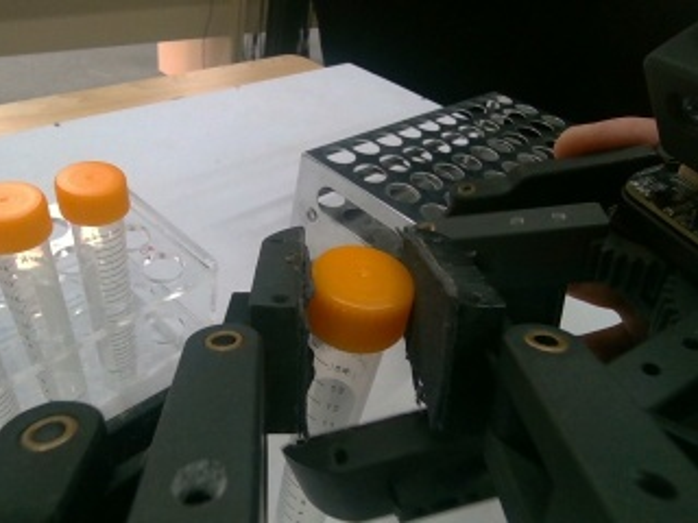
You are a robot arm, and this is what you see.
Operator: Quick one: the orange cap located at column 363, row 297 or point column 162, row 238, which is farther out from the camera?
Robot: point column 162, row 238
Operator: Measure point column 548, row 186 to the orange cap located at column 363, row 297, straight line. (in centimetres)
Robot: 7.1 centimetres
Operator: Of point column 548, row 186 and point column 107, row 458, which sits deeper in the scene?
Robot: point column 548, row 186
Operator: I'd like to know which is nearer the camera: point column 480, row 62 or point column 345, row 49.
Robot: point column 480, row 62
